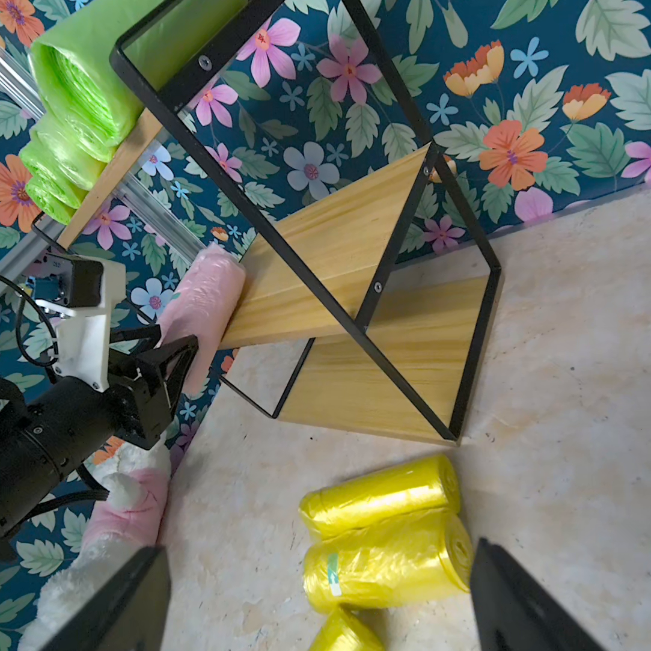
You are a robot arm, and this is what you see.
**From the viewpoint of someone looking back toward the camera, is the pink trash-bag roll at (207, 294) right of the yellow roll at (419, 485)?**
yes

**Which word wrongly describes where the yellow roll at (419, 485) is relative to the pink trash-bag roll at (207, 294), left or right?**
left

**Starting a slow downward pan at the top of the picture, which would a viewer see before the other: the pink trash-bag roll at (207, 294) or the yellow roll at (419, 485)?**
the pink trash-bag roll

